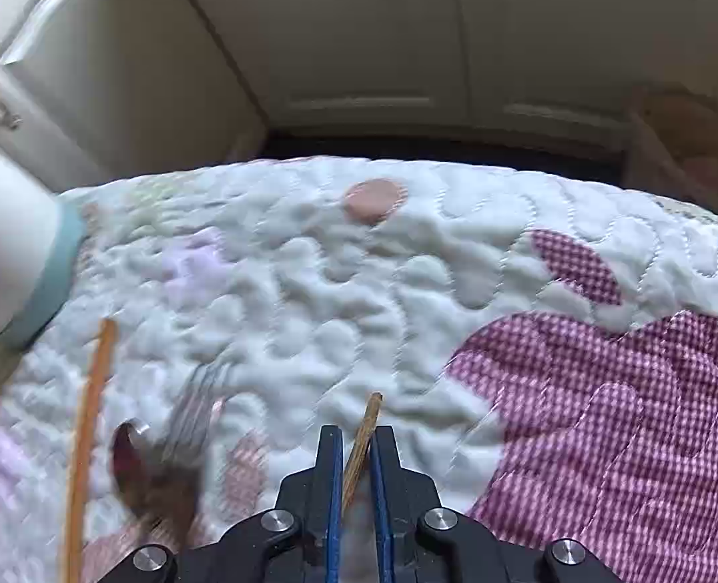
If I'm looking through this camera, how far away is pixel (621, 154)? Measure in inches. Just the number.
26.5
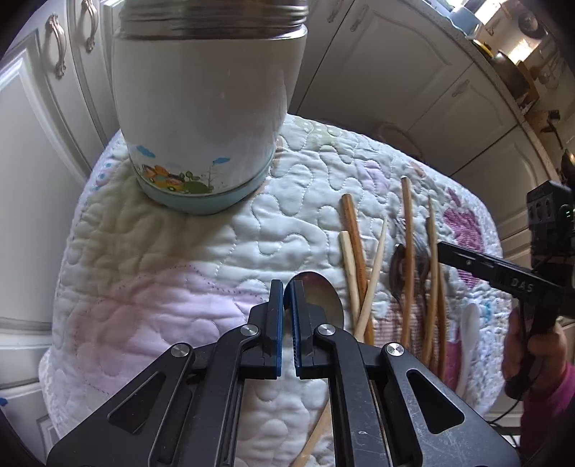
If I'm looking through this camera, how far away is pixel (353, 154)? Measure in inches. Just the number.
7.8
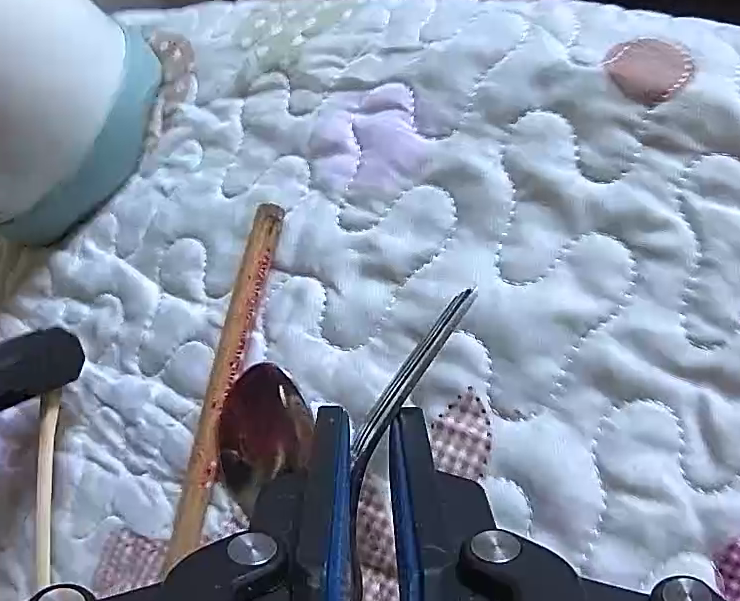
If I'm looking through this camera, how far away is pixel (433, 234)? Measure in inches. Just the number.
6.5
